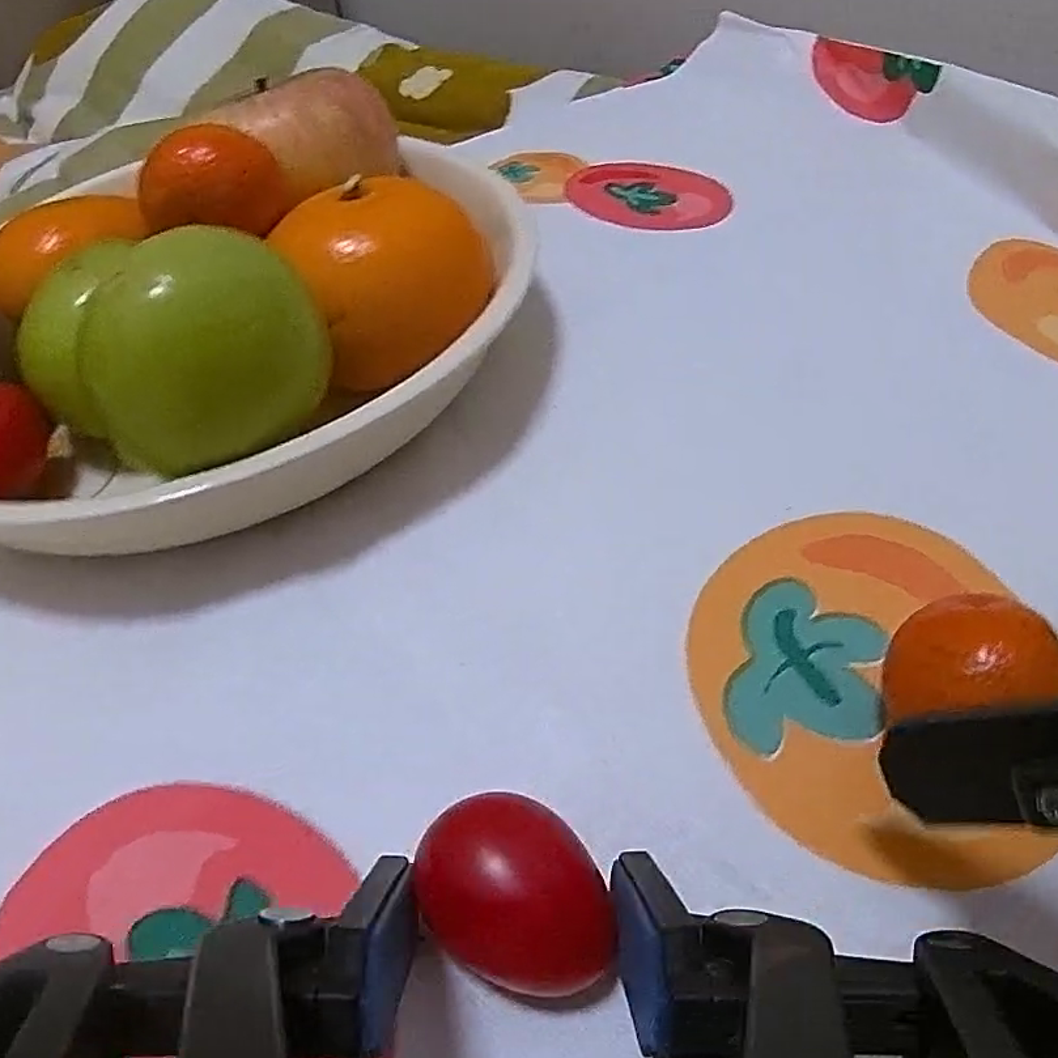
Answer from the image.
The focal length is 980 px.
The span of the cherry tomato at x=511, y=893 from edge to edge is 3 centimetres.
The nearer to the camera, of the large pale apple at x=330, y=126 and the cherry tomato at x=511, y=893, is the cherry tomato.
